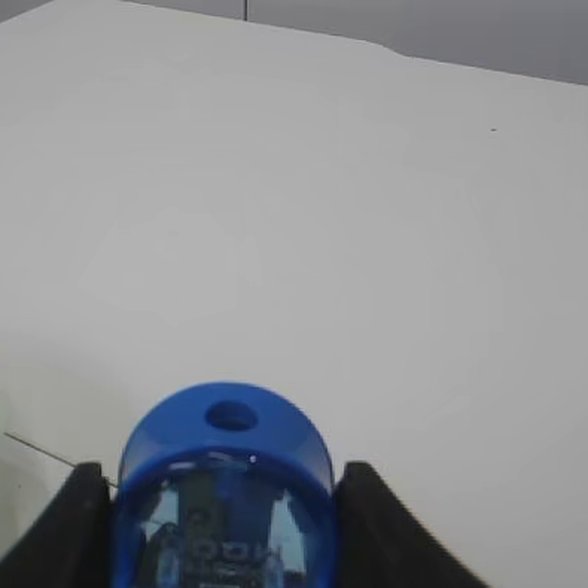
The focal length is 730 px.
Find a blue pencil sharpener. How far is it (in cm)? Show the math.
Pixel: (225, 517)
Edges: (116, 500), (332, 507)
Size in pixels = sqrt((332 - 116)^2 + (507 - 500)^2) = 216 px
Actual size ≈ 3.1 cm
Depth = focal length * actual size / size in pixels = 730 * 3.1 / 216 = 10.5 cm
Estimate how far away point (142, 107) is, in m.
0.66
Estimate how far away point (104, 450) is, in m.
0.35
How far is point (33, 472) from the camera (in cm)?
34.0
